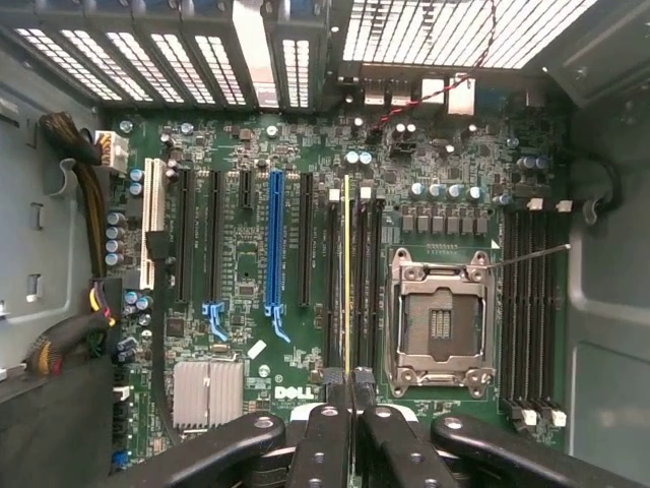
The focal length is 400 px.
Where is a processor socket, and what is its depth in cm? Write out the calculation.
Pixel: (439, 329)
Endpoints: (439, 264), (439, 385)
Apparent size = 385 - 264 = 121 px
True size ≈ 8.3 cm
Distance = focal length × true size / apparent size = 400 × 8.3 / 121 = 27.4 cm
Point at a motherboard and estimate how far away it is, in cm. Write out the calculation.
Pixel: (326, 233)
Endpoints: (123, 287), (565, 277)
Apparent size = √((565 - 123)² + (287 - 277)²) = 442 px
True size ≈ 30.8 cm
Distance = focal length × true size / apparent size = 400 × 30.8 / 442 = 27.9 cm
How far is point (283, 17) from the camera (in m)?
0.170
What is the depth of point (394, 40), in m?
0.219
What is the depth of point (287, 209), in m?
0.278
